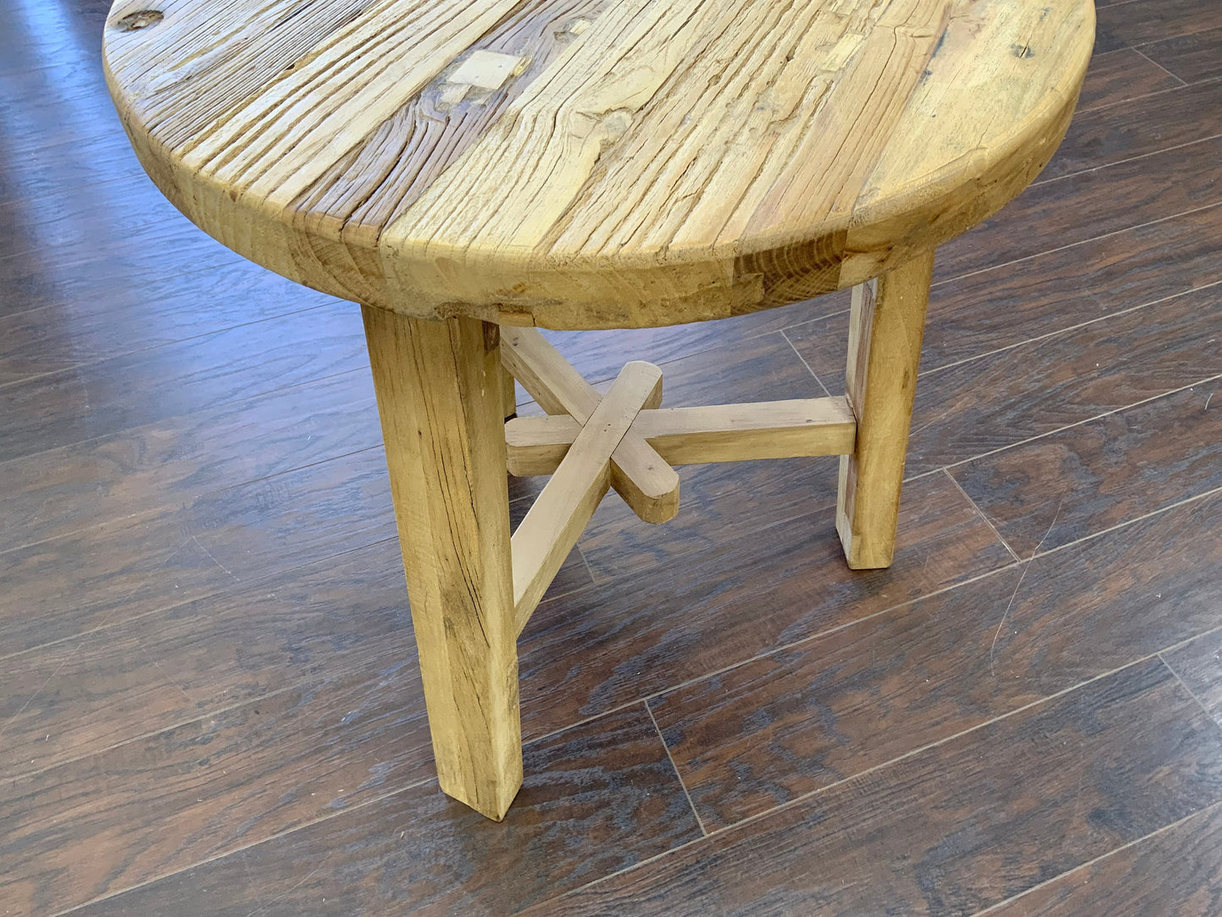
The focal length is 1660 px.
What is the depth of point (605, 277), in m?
1.00
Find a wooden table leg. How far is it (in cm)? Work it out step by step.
Position in the image: (455, 542)
Endpoints: (429, 321), (491, 817)
Size in the image = √((491 - 429)² + (817 - 321)²) = 500 px
True size ≈ 36.3 cm
Distance = focal length × true size / size in the image = 1660 × 36.3 / 500 = 120.5 cm
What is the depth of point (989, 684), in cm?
147.6
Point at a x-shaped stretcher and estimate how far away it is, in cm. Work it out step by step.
Position in the image: (631, 449)
Endpoints: (511, 471), (848, 405)
Size in the image = √((848 - 511)² + (471 - 405)²) = 343 px
True size ≈ 30.7 cm
Distance = focal length × true size / size in the image = 1660 × 30.7 / 343 = 148.6 cm
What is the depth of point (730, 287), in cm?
100.7
